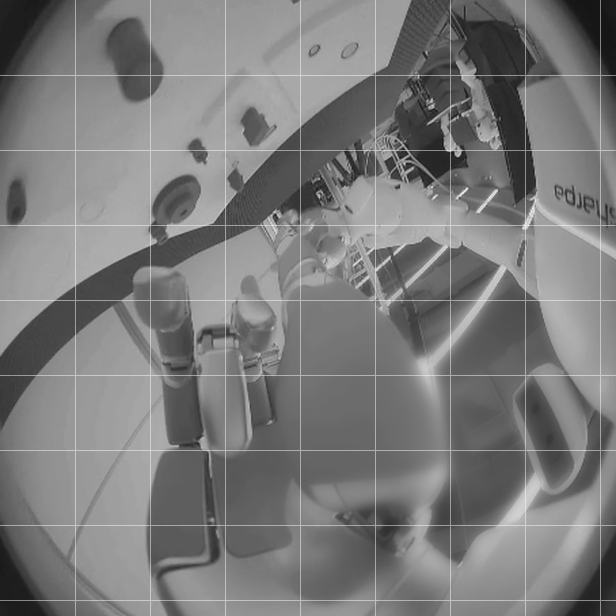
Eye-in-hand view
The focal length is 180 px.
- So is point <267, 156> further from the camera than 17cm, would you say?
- Yes.
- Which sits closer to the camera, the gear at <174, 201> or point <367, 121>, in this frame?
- The gear at <174, 201>.
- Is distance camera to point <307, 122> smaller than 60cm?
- Yes.
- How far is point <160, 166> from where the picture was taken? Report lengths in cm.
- About 11.6cm.
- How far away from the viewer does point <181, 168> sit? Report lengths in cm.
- About 14.3cm.
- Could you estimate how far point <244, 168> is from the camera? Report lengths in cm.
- About 25.5cm.
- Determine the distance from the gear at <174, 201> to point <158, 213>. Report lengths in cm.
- About 2.1cm.
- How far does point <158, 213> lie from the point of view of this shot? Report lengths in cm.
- About 15.2cm.
